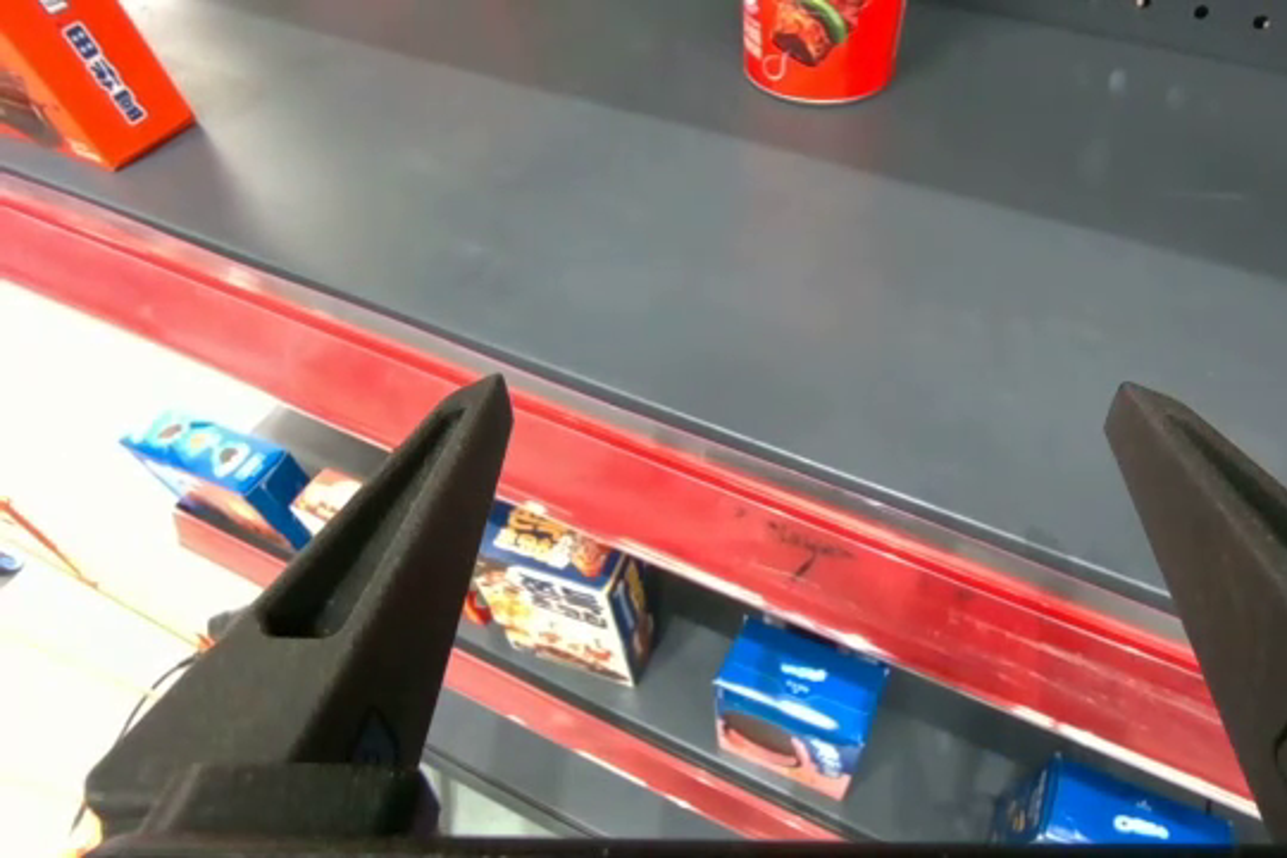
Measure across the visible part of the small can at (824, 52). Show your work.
Real size ≈ 6.0 cm
Opposite edges: (744, 52), (894, 52)
Size in the image = 894 - 744 = 150 px
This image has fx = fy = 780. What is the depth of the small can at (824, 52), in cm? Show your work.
Distance from the camera = focal length * real size / size in the image = 780 * 6.0 / 150 = 31.2 cm
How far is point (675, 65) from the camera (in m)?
0.329
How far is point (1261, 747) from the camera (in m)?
0.087
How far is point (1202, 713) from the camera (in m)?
0.187
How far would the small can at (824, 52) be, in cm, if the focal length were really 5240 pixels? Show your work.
Distance from the camera = focal length * real size / size in the image = 5240 * 6.0 / 150 = 209.6 cm
